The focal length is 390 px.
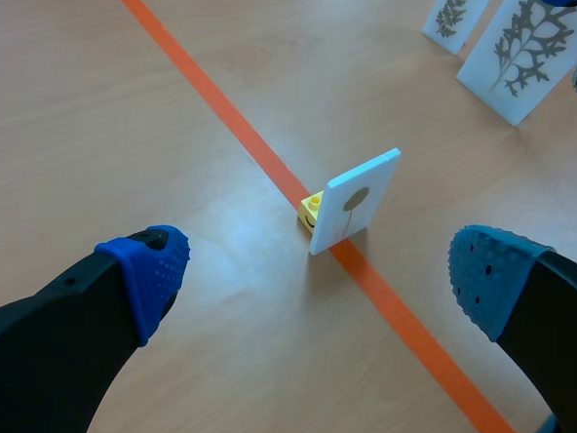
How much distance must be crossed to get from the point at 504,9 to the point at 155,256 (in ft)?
1.367

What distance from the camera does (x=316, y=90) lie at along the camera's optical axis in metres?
0.387

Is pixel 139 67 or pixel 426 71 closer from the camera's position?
pixel 139 67

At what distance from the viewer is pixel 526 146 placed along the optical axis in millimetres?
389

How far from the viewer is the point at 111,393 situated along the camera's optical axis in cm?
22.2

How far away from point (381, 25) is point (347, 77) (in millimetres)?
117

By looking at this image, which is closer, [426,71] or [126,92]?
[126,92]

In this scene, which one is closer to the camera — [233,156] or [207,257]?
[207,257]

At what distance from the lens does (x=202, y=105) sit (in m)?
0.354

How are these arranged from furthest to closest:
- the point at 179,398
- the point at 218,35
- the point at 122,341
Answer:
the point at 218,35
the point at 179,398
the point at 122,341

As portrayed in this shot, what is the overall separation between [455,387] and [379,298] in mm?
75

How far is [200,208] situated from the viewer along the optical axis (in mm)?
297

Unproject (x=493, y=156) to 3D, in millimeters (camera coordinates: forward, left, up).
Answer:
(374, -201, 59)

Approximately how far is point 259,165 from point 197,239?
86mm

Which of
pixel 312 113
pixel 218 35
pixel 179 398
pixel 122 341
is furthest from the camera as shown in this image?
pixel 218 35

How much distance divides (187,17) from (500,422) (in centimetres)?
46.7

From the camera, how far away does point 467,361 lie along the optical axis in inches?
10.19

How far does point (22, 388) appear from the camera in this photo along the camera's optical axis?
0.207ft

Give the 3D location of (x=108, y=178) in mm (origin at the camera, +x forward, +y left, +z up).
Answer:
(300, 141, 29)

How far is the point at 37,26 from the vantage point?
0.382 metres

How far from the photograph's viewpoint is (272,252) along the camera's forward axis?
0.933 ft

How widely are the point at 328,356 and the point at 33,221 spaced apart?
0.229 m

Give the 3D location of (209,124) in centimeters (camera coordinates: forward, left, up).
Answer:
(34.4, 7.1, 8.2)
